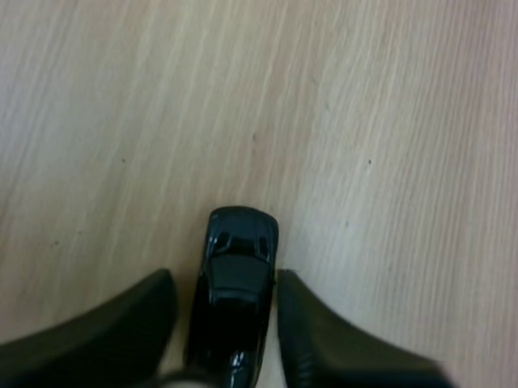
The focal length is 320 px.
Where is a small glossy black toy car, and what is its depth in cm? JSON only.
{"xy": [235, 283], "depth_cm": 10.7}
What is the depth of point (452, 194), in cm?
14.5
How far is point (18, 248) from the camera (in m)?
0.115
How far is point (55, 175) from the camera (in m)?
0.118
